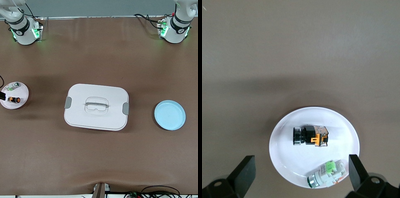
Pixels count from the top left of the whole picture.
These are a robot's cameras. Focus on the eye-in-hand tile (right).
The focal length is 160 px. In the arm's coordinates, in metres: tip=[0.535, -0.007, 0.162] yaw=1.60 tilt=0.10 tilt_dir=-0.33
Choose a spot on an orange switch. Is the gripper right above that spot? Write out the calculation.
Orange switch: pixel (310, 136)
Where the gripper would land: (308, 112)
Gap right in the picture ≈ 0.004 m
Gap up in the picture ≈ -0.036 m
Picture right, in the arm's axes = (cos(yaw), sin(yaw)) = (cos(1.60), sin(1.60)) = (-0.029, 1.000)
Picture up, in the arm's axes = (-sin(yaw), cos(yaw)) = (-1.000, -0.029)
Move = gap right · picture right + gap up · picture up = 0.004 · (-0.029, 1.000) + (-0.036) · (-1.000, -0.029) = (0.036, 0.005) m
New position = tip + move = (0.535, -0.007) + (0.036, 0.005) = (0.571, -0.002) m
Distance to move = √(0.036² + 0.005²) = 0.036 m
Lined up (within 0.02 m)? 0.036 ≥ 0.02, so no
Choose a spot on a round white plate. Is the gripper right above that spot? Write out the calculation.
Round white plate: pixel (286, 159)
Where the gripper would land: (308, 112)
Gap right in the picture ≈ -0.051 m
Gap up in the picture ≈ -0.107 m
Picture right, in the arm's axes = (cos(yaw), sin(yaw)) = (cos(1.60), sin(1.60)) = (-0.029, 1.000)
Picture up, in the arm's axes = (-sin(yaw), cos(yaw)) = (-1.000, -0.029)
Move = gap right · picture right + gap up · picture up = -0.051 · (-0.029, 1.000) + (-0.107) · (-1.000, -0.029) = (0.108, -0.048) m
New position = tip + move = (0.535, -0.007) + (0.108, -0.048) = (0.643, -0.055) m
Distance to move = √(0.108² + (-0.048)²) = 0.118 m
Lined up (within 0.02 m)? 0.118 ≥ 0.02, so no
